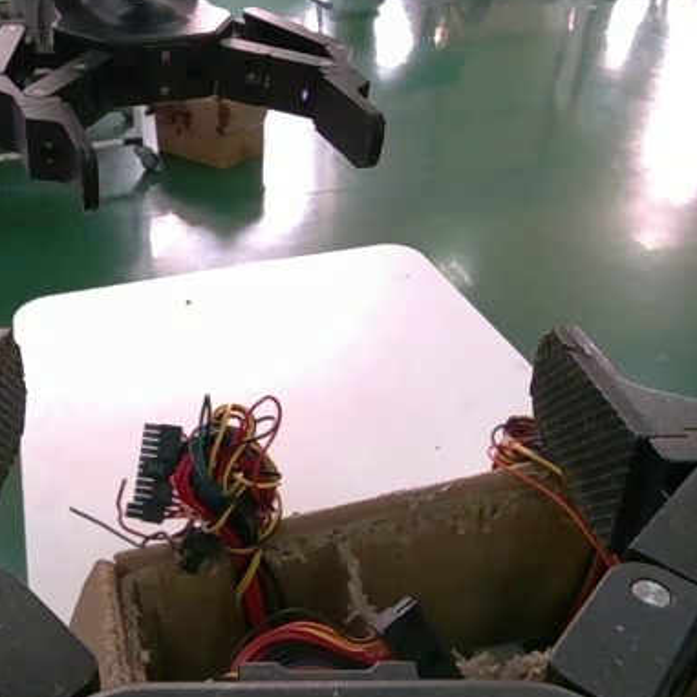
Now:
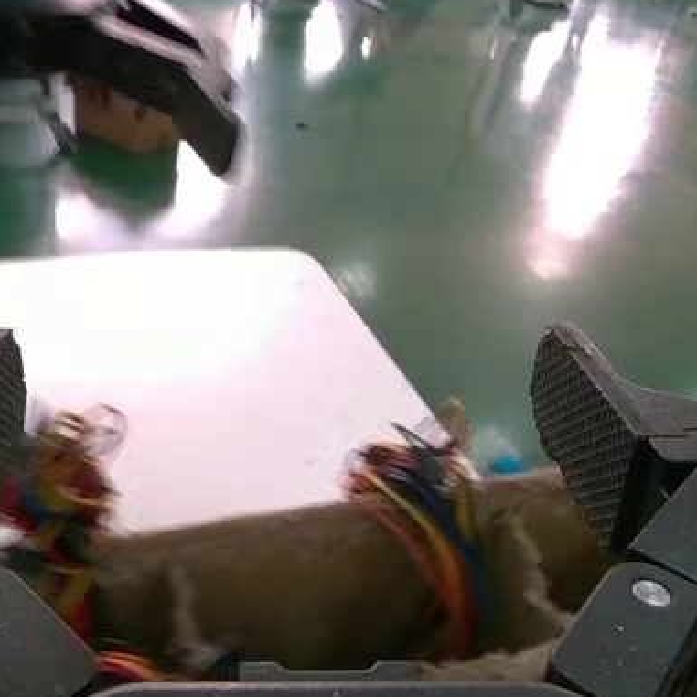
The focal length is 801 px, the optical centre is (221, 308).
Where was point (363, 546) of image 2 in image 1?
[516, 514]
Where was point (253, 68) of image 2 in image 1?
hidden
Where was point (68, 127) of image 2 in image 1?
[153, 151]
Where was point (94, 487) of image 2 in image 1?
[260, 471]
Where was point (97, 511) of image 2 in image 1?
[267, 493]
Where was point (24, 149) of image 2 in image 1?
[116, 177]
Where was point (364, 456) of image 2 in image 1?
[507, 430]
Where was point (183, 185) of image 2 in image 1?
[270, 195]
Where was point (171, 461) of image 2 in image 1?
[301, 459]
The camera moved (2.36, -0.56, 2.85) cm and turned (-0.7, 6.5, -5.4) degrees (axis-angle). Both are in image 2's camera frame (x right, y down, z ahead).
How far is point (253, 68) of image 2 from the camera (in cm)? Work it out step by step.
Same point in image 1: hidden, so can't triangulate
Depth by eye ≈ 367.8 cm
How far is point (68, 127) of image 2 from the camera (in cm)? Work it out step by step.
Same point in image 1: (153, 151)
Lens distortion: small
Corrected for the turn = (153, 151) rotated by (0.7, -6.5, 5.4) degrees = (76, 128)
Disparity in x = 76 - 68 = 8 px, too small to triangulate
Depth by eye ≈ 281.5 cm
